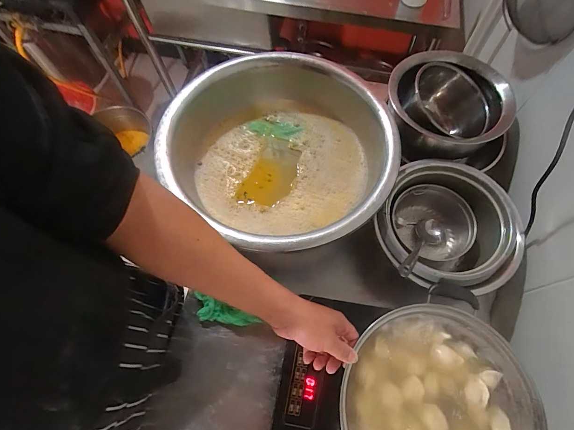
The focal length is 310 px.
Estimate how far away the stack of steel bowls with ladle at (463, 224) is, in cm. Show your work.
Endpoints: (374, 227), (521, 227)
Physical size ≈ 29.2 cm
Apparent size = 521 - 374 = 147 px
Depth = focal length · physical size / apparent size = 310 · 29.2 / 147 = 61.6 cm
